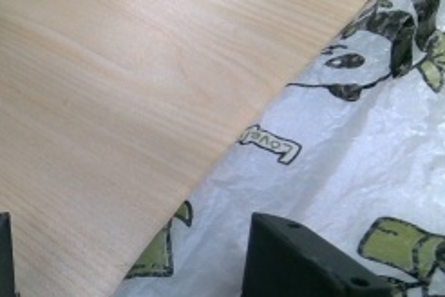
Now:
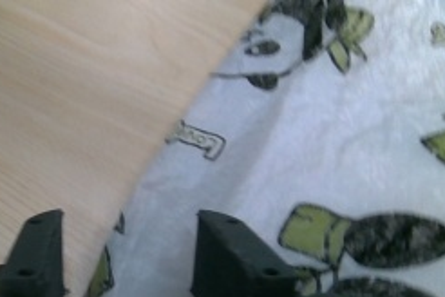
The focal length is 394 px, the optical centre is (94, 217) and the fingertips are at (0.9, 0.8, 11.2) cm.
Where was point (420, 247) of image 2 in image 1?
out of view
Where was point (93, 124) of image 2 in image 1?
[116, 149]
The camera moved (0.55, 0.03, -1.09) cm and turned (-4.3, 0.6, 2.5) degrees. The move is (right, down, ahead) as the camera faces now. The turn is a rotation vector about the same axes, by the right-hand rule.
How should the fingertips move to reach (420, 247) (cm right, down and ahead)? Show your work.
Same point in image 1: out of view, so can't triangulate
Estimated depth ≈ 9.9 cm
Right of the camera ≈ 8.4 cm
Down from the camera ≈ 0.8 cm
From the fingertips = (right, down, depth) − fingertips = (8.4, 0.8, 9.9) − (0.9, 0.8, 11.2) = (7.5, 0.0, -1.3) cm
Between the fingers? no
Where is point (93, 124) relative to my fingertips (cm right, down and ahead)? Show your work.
Same point in image 1: (116, 149)
Lens distortion: small
Without the rotation = (116, 149) rotated by (4.3, -0.6, -2.5) degrees = (108, 117)
Parallax in x = 108 − 93 = 15 px
Pixels from centre = 108 − 94 = 14 px
Depth = (focal length × move right − pixels from centre × move ahead) ÷ parallax = (394 × 0.55 − 14 × (-1.09)) ÷ 15 = (216.7 − (-15.26)) ÷ 15 = 231.96 ÷ 15 = 15.5 cm
Right of the camera = (x − centre x) × depth ÷ focal length = (93 − 94) × 15.5 ÷ 394 = 0.0 cm
Down from the camera = (y − centre y) × depth ÷ focal length = (124 − 217) × 15.5 ÷ 394 = -3.7 cm
From the fingertips = (right, down, depth) − fingertips = (0.0, -3.7, 15.5) − (0.9, 0.8, 11.2) = (-0.9, -4.5, 4.3) cm
Between the fingers? no
